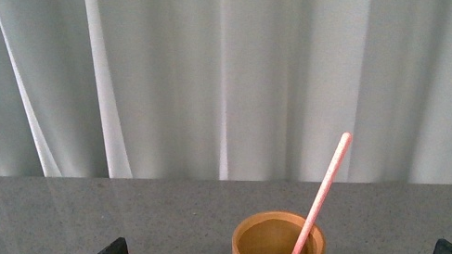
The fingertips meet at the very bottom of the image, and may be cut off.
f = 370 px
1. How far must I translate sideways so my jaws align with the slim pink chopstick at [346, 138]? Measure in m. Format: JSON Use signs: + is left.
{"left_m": -0.079}
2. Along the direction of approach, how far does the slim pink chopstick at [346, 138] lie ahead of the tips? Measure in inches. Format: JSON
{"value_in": 8.0}
